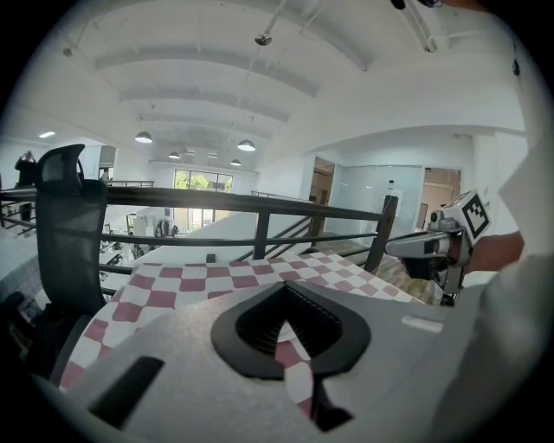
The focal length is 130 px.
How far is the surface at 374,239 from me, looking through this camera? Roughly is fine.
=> Approx. 1.4 m
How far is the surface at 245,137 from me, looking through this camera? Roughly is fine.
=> Approx. 4.7 m
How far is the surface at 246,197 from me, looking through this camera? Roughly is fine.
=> Approx. 0.6 m
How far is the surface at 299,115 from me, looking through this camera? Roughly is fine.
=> Approx. 3.2 m
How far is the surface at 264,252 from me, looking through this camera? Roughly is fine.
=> Approx. 0.7 m
